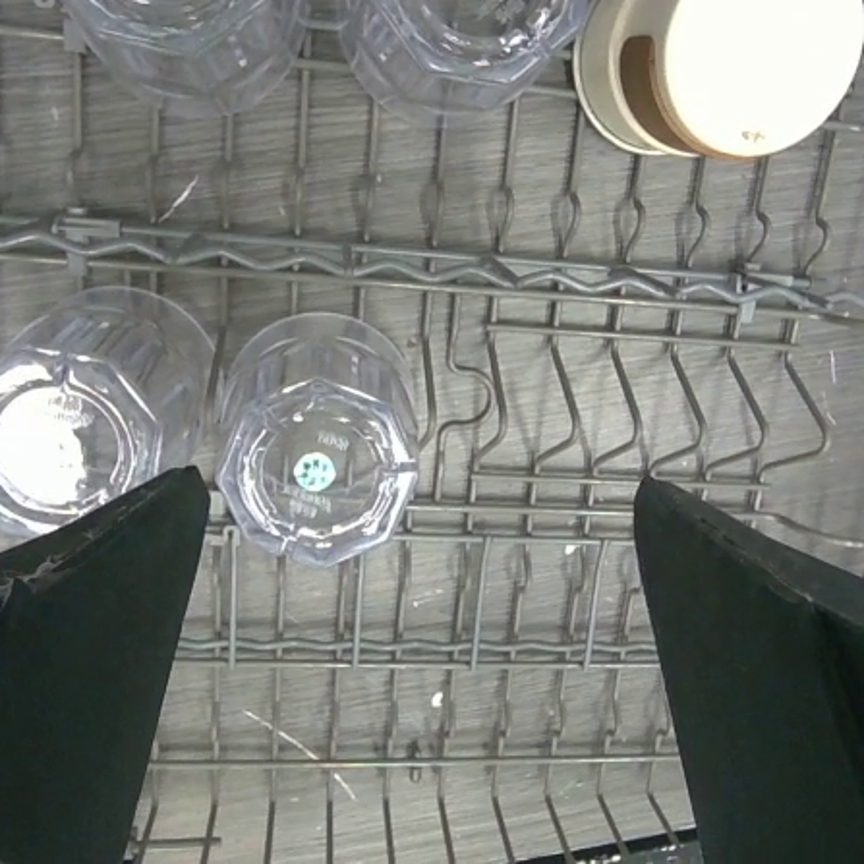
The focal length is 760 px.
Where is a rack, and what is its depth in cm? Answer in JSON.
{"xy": [681, 306], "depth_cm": 34.0}
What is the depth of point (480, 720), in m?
0.395
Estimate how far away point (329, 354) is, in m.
0.280
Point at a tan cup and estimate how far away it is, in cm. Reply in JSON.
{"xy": [729, 43], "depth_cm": 22.8}
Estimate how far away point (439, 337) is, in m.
0.339
